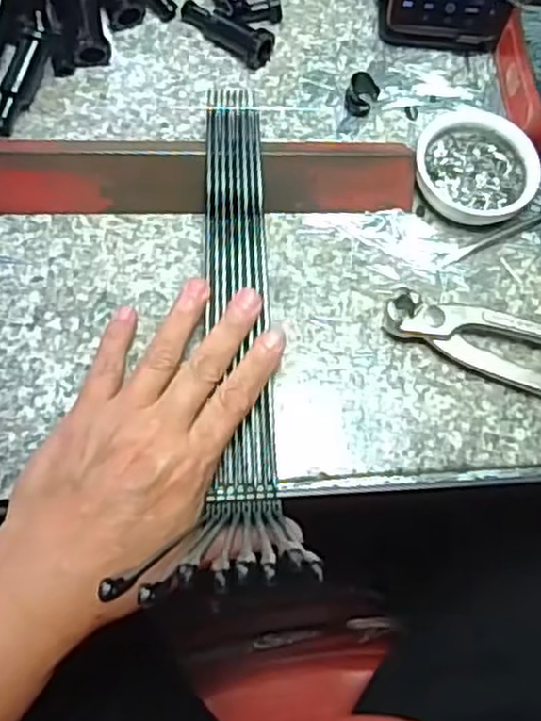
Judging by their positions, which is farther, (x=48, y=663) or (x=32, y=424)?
(x=32, y=424)

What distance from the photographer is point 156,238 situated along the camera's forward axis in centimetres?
41.4

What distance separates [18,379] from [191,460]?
0.107 meters

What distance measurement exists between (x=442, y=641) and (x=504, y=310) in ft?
0.850

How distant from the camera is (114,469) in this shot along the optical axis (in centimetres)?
33.9

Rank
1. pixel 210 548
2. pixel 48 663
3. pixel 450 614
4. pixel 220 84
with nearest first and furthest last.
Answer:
1. pixel 48 663
2. pixel 210 548
3. pixel 220 84
4. pixel 450 614

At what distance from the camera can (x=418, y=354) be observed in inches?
15.69

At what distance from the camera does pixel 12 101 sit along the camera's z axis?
0.422m

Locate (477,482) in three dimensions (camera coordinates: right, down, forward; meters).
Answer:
(0.107, 0.059, 0.388)

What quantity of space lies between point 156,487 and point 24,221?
0.580ft

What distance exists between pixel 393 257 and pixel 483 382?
0.086 meters

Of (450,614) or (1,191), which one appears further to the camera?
(450,614)

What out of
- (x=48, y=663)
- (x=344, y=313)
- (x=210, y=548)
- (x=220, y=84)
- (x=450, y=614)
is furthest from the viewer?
(x=450, y=614)

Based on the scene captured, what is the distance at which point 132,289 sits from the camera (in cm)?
40.3

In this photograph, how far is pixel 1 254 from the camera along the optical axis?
1.331 ft

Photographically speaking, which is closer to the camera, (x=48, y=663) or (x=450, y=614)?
(x=48, y=663)

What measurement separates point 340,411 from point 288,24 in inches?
10.61

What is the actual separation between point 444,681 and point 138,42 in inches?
18.57

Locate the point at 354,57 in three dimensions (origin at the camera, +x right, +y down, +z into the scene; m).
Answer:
(0.057, -0.206, 0.466)

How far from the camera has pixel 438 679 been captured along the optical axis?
0.534 meters

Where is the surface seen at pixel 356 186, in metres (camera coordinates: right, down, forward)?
(0.051, -0.104, 0.419)

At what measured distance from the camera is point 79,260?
0.407 m

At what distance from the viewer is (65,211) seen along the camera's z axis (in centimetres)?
41.4
